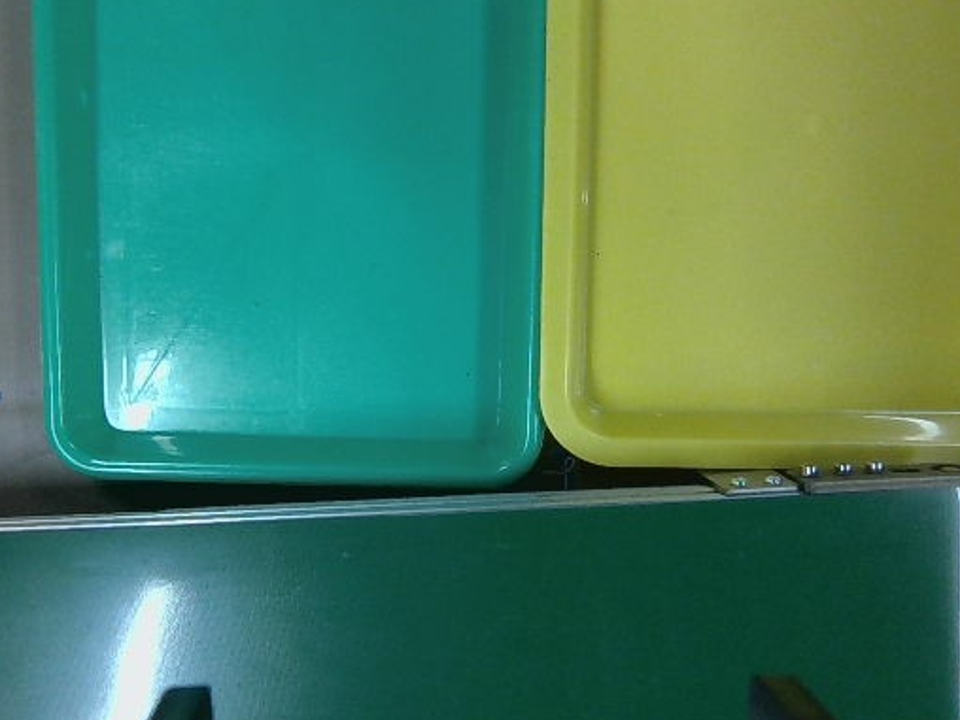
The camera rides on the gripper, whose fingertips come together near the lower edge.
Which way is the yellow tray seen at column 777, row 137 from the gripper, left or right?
right
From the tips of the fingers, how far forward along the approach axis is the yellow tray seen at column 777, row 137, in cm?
29.3
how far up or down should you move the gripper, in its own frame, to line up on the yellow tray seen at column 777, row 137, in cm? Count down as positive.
-14.8
